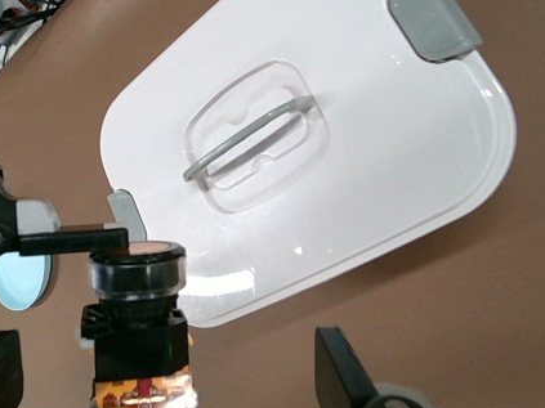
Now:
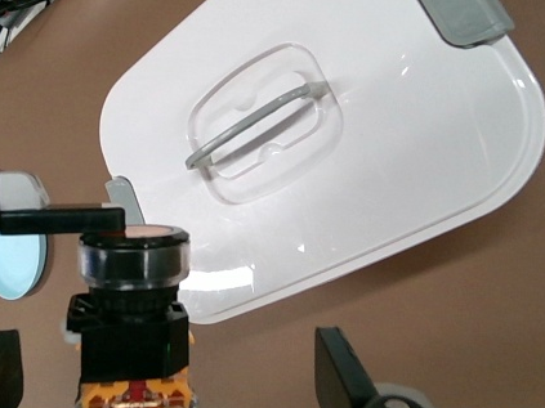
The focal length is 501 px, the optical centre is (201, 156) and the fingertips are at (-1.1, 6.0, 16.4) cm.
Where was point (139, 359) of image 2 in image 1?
[145, 359]
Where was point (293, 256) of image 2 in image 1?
[289, 259]
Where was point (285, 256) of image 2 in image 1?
[281, 260]
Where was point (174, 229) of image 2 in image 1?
[172, 245]
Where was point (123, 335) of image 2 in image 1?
[130, 339]
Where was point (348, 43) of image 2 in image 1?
[331, 59]
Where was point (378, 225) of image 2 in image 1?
[366, 228]
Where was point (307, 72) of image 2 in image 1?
[294, 87]
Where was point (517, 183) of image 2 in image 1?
[491, 185]
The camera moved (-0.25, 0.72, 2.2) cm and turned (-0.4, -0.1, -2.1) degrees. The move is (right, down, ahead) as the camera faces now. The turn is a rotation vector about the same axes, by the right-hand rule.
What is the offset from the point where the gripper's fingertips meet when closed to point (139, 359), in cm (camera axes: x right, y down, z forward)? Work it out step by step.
Match in image 1: (145, 359)
Lens distortion: small
Corrected for the turn = (145, 359) rotated by (0.4, 0.1, 2.1) degrees = (139, 353)
Disparity in y = 353 − 359 = -6 px, too small to triangulate
Estimated depth ≈ 14.7 cm
Right of the camera = (x − centre x) × depth ÷ focal length = (139 − 201) × 14.7 ÷ 501 = -1.8 cm
Down from the camera = (y − centre y) × depth ÷ focal length = (359 − 156) × 14.7 ÷ 501 = 6.0 cm
Offset = (right, down, depth) − fingertips = (-1.8, 6.0, 14.7) − (-1.1, 6.0, 16.4) = (-0.7, 0.0, -1.7) cm
If I closed now, would that point be between the fingertips? yes
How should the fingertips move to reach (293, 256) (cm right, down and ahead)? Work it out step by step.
Match in image 1: (289, 259)
Lens distortion: small
Corrected for the turn = (289, 259) rotated by (0.4, 0.1, 2.1) degrees = (286, 259)
Disparity in x = 286 − 293 = -7 px, too small to triangulate
Estimated depth ≈ 35.7 cm
Right of the camera = (x − centre x) × depth ÷ focal length = (293 − 201) × 35.7 ÷ 501 = 6.6 cm
Down from the camera = (y − centre y) × depth ÷ focal length = (256 − 156) × 35.7 ÷ 501 = 7.1 cm
Offset = (right, down, depth) − fingertips = (6.6, 7.1, 35.7) − (-1.1, 6.0, 16.4) = (7.7, 1.1, 19.3) cm
If I closed now, would that point be between the fingertips? no
